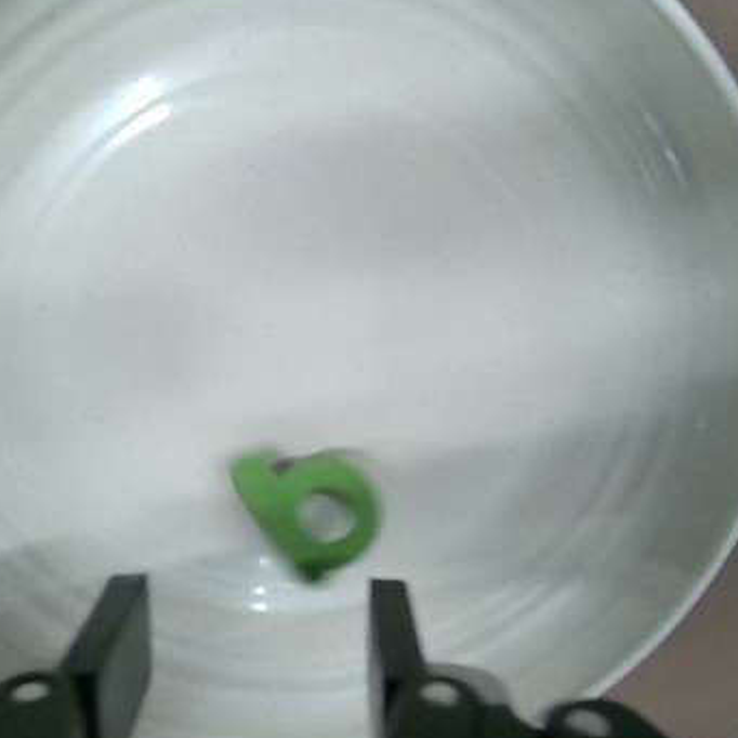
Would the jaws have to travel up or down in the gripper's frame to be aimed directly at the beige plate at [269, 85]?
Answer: Up
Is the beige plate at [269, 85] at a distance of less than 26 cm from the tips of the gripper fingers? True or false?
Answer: True
